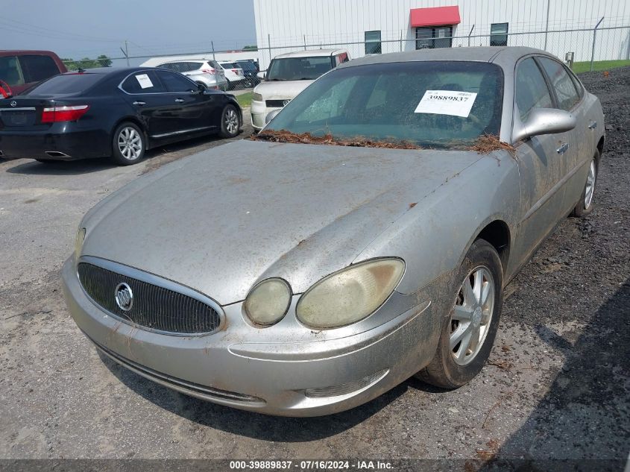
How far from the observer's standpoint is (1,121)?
8062mm

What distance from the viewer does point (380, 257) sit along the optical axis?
208 cm

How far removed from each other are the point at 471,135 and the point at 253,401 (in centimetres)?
192

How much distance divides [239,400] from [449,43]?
31156 millimetres

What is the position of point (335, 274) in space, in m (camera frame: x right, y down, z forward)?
(0.08, 0.15, 2.04)

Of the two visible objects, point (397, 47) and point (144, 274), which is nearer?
point (144, 274)

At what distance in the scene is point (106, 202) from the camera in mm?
3041

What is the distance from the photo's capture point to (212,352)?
2.04 metres

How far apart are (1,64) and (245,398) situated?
33.5 feet

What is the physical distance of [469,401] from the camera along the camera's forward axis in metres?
2.59

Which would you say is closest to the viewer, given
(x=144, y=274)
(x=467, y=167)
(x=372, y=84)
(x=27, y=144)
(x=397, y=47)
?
(x=144, y=274)

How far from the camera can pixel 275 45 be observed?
3175cm

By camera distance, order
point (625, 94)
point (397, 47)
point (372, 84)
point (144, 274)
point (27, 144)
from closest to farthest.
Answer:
point (144, 274), point (372, 84), point (27, 144), point (625, 94), point (397, 47)

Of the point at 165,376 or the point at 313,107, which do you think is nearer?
the point at 165,376

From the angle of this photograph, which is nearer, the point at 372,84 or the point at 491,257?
the point at 491,257

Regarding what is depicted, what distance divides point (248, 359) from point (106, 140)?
22.9 ft

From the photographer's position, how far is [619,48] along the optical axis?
96.5 feet

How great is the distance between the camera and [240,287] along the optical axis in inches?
81.0

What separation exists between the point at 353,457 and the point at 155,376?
3.01 ft

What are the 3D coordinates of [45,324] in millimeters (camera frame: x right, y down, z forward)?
(-1812, 596, 3568)

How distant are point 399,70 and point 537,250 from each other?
60.0 inches

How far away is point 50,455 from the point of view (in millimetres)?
2402

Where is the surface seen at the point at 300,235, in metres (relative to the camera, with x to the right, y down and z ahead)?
(-0.06, 0.00, 2.21)
